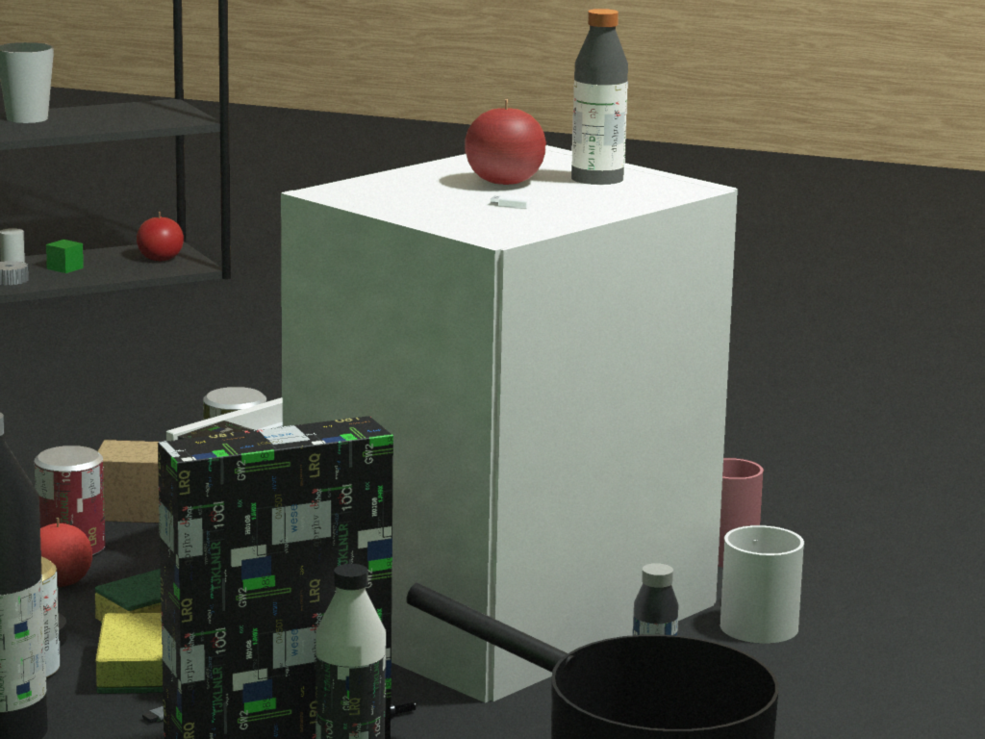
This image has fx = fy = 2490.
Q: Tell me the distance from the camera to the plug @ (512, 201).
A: 2.42 m
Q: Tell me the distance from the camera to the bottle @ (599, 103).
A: 2.50 m
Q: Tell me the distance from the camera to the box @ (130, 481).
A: 2.83 m
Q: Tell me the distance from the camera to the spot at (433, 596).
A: 2.30 m
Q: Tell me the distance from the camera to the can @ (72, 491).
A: 2.70 m
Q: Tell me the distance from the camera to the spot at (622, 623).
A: 2.54 m
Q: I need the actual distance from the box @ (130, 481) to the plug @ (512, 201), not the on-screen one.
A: 0.66 m
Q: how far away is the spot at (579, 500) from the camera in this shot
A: 2.44 m
